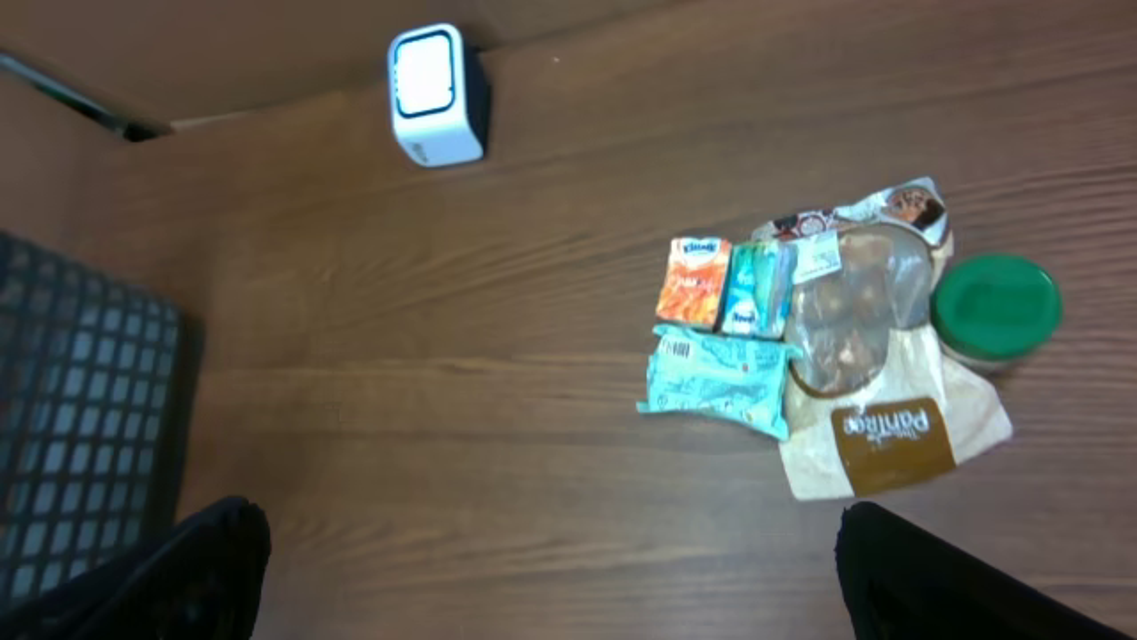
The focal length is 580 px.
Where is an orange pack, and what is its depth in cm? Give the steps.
Location: (700, 255)
Edges: (684, 324), (704, 239)
Size in the image = √((704 - 684)² + (324 - 239)²) = 87 px
True size ≈ 7.6 cm
Distance from the camera = focal length × true size / size in the image = 580 × 7.6 / 87 = 50.7 cm
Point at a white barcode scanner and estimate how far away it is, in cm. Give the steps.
Location: (436, 73)
Edges: (391, 99), (489, 90)
Size in the image = √((489 - 391)² + (99 - 90)²) = 98 px
True size ≈ 10.5 cm
Distance from the camera = focal length × true size / size in the image = 580 × 10.5 / 98 = 62.1 cm
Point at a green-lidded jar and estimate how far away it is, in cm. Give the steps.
Location: (997, 299)
Edges: (975, 258), (1019, 360)
Size in the image = √((1019 - 975)² + (360 - 258)²) = 111 px
True size ≈ 6.7 cm
Distance from the camera = focal length × true size / size in the image = 580 × 6.7 / 111 = 35.0 cm
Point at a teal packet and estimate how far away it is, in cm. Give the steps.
Location: (716, 374)
Edges: (648, 364), (782, 392)
Size in the image = √((782 - 648)² + (392 - 364)²) = 137 px
True size ≈ 11.0 cm
Distance from the camera = focal length × true size / size in the image = 580 × 11.0 / 137 = 46.6 cm
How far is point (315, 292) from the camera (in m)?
0.678
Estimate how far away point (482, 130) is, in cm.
63.0
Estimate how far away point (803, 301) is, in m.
0.446
